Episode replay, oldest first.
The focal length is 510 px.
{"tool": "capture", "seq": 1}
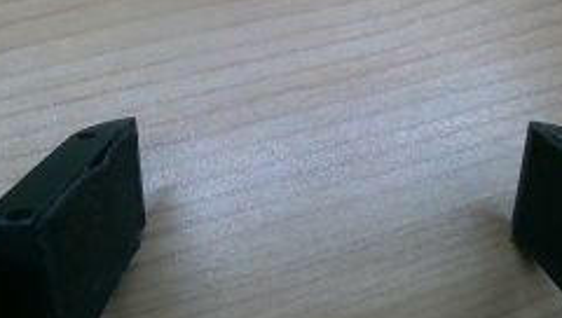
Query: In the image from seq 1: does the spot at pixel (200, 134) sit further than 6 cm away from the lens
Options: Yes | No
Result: Yes
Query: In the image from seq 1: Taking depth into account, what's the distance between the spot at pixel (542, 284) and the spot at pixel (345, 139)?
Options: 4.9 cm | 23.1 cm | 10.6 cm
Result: 4.9 cm
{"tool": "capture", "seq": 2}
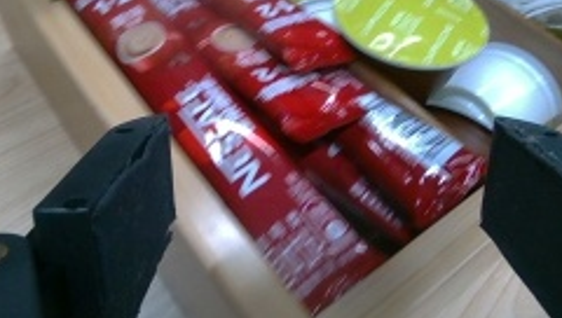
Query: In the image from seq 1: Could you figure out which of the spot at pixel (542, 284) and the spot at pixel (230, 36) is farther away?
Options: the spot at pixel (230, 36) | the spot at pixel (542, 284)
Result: the spot at pixel (230, 36)
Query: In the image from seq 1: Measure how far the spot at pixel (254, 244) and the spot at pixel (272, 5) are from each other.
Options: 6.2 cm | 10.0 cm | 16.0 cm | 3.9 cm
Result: 6.2 cm
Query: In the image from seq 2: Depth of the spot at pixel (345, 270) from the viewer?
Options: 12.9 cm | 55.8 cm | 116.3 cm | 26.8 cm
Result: 12.9 cm
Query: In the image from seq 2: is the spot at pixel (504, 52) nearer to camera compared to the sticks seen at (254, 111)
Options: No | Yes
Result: No
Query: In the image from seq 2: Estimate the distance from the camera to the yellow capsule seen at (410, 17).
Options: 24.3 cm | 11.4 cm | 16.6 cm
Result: 16.6 cm
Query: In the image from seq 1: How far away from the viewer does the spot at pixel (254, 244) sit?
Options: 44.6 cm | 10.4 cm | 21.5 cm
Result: 10.4 cm
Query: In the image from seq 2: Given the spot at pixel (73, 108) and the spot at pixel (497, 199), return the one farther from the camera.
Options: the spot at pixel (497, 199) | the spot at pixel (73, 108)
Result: the spot at pixel (73, 108)
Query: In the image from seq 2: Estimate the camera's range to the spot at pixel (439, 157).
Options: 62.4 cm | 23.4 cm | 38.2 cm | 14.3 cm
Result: 14.3 cm
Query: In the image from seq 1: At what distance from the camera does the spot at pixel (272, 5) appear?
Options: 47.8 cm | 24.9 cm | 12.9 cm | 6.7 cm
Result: 12.9 cm
